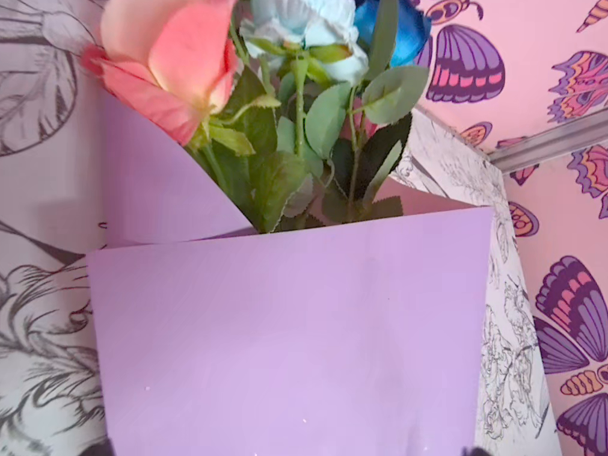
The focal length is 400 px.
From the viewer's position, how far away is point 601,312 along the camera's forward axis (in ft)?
2.048

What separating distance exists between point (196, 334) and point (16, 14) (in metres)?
0.147

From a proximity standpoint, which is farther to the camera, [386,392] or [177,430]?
[386,392]

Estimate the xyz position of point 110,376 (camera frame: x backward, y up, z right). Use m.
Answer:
(-0.150, -0.053, -0.074)

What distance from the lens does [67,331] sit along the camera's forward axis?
152 mm

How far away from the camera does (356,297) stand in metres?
0.198

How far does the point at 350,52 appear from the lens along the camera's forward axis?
24.2cm

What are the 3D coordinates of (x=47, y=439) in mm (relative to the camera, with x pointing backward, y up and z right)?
(-139, -71, -92)

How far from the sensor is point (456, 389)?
0.236 m

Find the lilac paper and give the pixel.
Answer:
(293, 355)

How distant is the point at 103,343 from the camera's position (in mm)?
149

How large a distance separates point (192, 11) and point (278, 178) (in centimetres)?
7.4

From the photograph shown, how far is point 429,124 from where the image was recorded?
1.618ft

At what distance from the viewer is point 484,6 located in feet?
1.318

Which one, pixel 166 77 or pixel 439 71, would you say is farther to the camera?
pixel 439 71

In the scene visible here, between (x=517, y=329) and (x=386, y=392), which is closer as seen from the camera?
(x=386, y=392)

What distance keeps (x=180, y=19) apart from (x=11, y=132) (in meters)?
0.079

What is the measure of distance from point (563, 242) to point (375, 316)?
59.8 centimetres
